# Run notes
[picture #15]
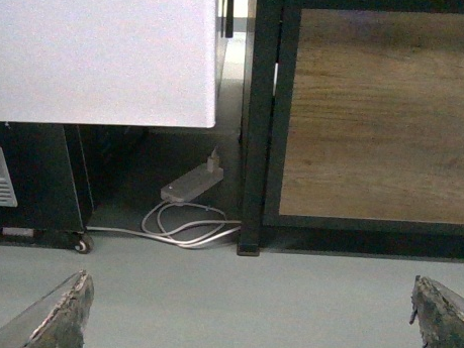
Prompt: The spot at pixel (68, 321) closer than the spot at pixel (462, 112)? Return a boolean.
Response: True

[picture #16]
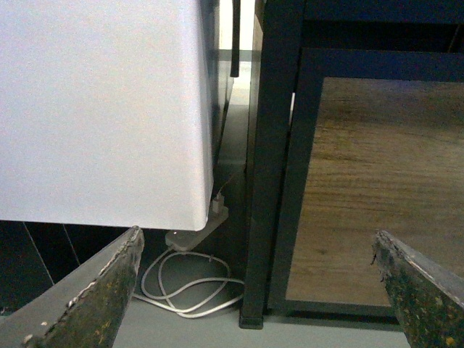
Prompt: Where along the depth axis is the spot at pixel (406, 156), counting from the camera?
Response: 39.0 centimeters

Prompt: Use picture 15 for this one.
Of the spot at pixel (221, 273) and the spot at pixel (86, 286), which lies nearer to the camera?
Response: The spot at pixel (86, 286)

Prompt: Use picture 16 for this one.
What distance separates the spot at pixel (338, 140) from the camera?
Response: 38.4 centimeters

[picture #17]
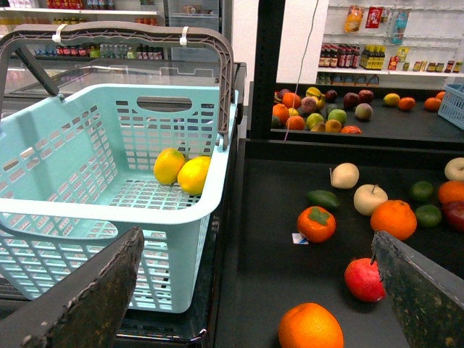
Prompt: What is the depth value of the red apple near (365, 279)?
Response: 51.8 centimeters

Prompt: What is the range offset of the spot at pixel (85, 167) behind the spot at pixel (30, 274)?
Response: 17.6 centimeters

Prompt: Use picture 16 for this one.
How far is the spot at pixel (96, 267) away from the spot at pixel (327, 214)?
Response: 41.9 centimeters

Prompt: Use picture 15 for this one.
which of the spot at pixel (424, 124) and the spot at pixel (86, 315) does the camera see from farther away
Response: The spot at pixel (424, 124)

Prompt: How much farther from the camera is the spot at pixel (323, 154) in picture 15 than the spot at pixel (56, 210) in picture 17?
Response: 61.9 centimeters

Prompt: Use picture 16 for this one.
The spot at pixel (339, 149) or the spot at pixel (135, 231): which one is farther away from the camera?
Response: The spot at pixel (339, 149)

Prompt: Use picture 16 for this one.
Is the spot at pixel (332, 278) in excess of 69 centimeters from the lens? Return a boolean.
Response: False

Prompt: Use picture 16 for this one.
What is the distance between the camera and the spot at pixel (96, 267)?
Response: 7.5 centimeters

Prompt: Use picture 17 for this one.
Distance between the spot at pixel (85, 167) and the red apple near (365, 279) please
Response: 52.8 centimeters

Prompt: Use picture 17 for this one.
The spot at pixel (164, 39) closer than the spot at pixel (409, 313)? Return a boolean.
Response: False

